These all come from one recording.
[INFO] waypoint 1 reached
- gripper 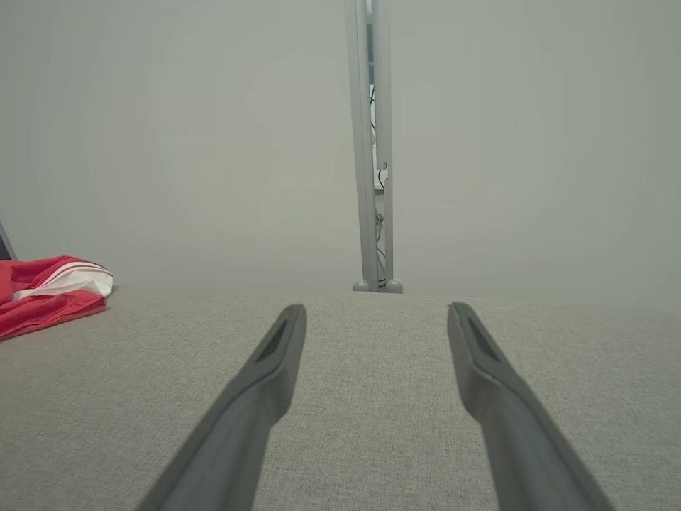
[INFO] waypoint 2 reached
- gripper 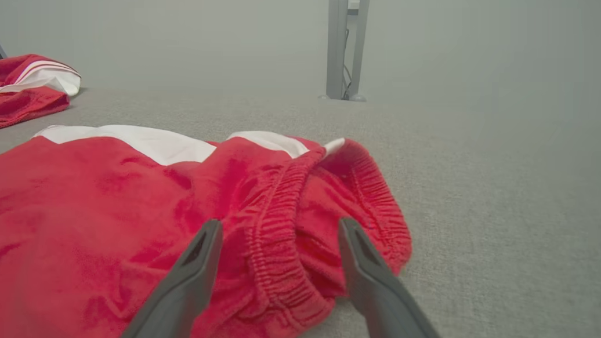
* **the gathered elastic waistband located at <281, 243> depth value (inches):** 4
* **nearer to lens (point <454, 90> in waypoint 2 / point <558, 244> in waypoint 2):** point <558, 244> in waypoint 2
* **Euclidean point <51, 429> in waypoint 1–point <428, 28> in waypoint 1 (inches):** 28
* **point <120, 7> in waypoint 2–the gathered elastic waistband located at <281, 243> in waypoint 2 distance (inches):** 30
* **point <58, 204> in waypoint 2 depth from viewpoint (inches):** 6
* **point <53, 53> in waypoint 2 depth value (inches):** 29
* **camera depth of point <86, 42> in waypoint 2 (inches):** 27
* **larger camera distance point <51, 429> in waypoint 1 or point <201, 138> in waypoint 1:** point <201, 138> in waypoint 1
